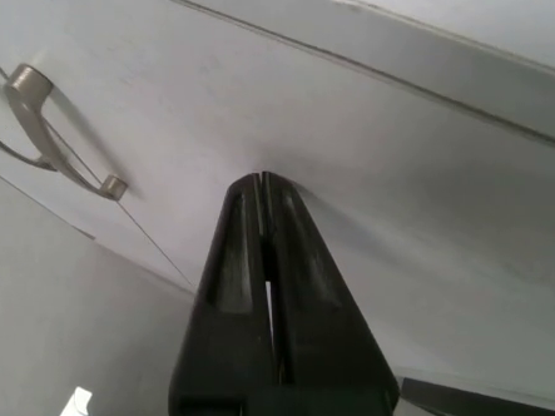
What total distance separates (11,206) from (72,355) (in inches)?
15.47

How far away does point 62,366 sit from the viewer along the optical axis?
84.7cm

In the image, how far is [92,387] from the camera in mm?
838

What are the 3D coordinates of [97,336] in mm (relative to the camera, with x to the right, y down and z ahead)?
(-396, 282, 860)

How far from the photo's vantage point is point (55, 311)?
87.1cm

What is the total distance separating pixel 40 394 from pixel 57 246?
32.4 cm

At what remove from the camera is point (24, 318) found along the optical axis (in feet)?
2.85

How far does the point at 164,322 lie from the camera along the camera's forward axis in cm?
86.6

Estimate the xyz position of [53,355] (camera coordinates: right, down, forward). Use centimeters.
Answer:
(-49.4, 32.5, 85.2)

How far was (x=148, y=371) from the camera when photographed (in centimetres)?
84.5

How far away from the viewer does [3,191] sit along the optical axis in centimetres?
94.0

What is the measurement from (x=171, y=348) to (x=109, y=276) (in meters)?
0.21

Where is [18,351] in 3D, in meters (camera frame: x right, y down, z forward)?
(-0.579, 0.321, 0.855)

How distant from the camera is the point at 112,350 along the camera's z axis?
853 millimetres

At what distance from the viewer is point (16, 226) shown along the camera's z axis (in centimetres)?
92.3
